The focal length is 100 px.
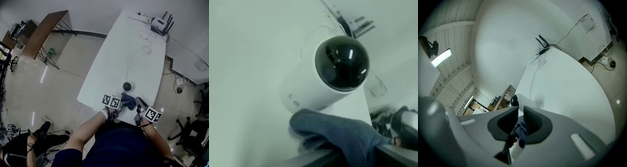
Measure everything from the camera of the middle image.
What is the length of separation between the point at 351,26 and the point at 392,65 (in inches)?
25.38

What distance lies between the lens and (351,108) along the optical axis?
0.759ft

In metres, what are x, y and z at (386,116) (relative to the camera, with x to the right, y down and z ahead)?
(1.331, 0.617, 1.411)

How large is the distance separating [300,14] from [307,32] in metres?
0.083

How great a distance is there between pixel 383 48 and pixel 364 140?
1172 mm

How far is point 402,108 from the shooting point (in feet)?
3.682

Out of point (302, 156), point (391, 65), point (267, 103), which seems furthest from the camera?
point (391, 65)

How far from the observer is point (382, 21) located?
2.333 feet

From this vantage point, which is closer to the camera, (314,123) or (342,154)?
(342,154)

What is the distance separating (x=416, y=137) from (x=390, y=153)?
0.180 feet

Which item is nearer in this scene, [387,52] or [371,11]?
[371,11]

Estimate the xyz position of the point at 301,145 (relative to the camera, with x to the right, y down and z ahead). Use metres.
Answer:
(-0.020, 0.073, 0.111)

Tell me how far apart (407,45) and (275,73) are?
1318 millimetres

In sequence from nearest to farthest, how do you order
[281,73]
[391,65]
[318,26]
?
[281,73] → [318,26] → [391,65]

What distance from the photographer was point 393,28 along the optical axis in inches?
28.02

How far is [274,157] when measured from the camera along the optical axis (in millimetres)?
88

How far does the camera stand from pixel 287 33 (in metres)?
0.204

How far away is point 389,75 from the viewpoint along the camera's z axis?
0.898 m

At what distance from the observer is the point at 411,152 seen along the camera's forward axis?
37 mm

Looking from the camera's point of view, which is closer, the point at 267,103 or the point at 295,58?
the point at 267,103

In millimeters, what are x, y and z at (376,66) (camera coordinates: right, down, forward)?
(702, -227, 970)

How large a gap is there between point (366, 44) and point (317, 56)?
1058mm

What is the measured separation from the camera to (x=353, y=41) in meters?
0.093
